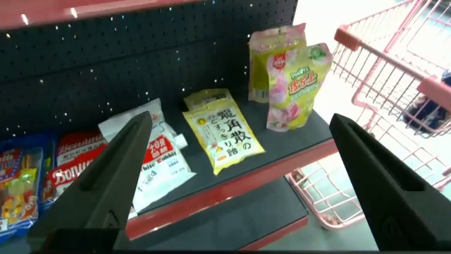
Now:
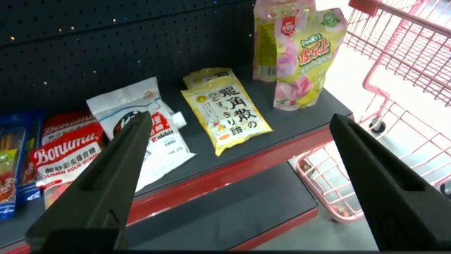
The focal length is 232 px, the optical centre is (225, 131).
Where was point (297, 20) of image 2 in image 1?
[287, 55]
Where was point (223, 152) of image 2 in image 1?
[220, 172]
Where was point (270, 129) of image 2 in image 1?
[263, 150]
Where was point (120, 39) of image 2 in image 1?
[129, 67]
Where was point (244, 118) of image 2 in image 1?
[239, 140]
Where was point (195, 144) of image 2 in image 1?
[195, 163]
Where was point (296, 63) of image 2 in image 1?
[286, 92]
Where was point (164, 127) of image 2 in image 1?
[168, 149]
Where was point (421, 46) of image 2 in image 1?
[395, 81]
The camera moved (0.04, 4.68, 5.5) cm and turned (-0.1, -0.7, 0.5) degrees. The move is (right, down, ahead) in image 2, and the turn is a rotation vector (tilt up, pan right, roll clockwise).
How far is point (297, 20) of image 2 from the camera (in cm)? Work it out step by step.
Same point in image 1: (287, 55)
Lens distortion: small
Corrected for the turn = (287, 55) rotated by (0.1, 0.7, -0.5) degrees = (289, 54)
Shift in y = 54 - 20 = 34 px
Pixels from centre = 54 - 131 = -77 px
Depth = (focal length * move down - pixels from centre * move ahead) / shift = (232 * 4.68 - (-77) * 5.5) / 34 = (1085.76 - (-423.5)) / 34 = 1509.26 / 34 = 44.4 cm
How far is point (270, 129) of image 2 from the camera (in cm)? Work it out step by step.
Same point in image 1: (263, 150)
Lens distortion: small
Corrected for the turn = (263, 150) rotated by (0.1, 0.7, -0.5) degrees = (266, 149)
Shift in y = 149 - 129 = 20 px
Pixels from centre = 149 - 131 = 18 px
Depth = (focal length * move down - pixels from centre * move ahead) / shift = (232 * 4.68 - 18 * 5.5) / 20 = (1085.76 - 99) / 20 = 986.76 / 20 = 49.3 cm
